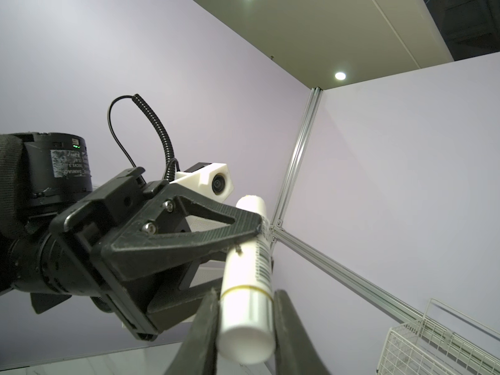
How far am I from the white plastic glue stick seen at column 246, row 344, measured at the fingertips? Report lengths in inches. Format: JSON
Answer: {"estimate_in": 0.6}
